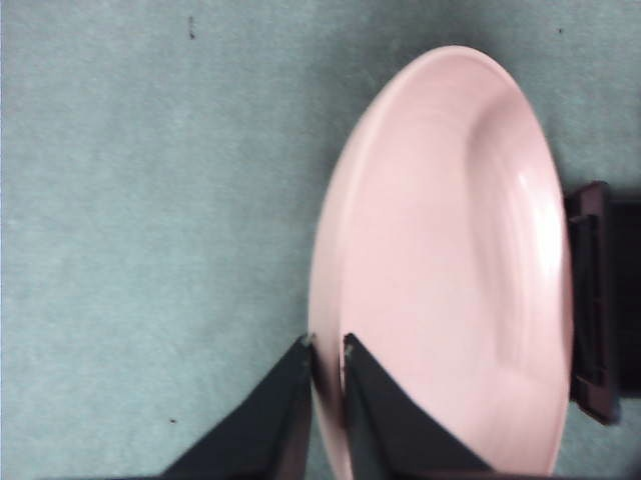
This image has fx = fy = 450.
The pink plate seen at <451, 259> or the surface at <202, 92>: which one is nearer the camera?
The pink plate seen at <451, 259> is closer.
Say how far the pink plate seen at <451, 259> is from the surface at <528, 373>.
That's roughly 0.085 metres.
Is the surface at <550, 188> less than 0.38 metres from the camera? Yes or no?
Yes.
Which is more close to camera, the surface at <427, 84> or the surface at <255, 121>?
The surface at <427, 84>, I think.
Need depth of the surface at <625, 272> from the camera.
Approximately 0.264 metres.
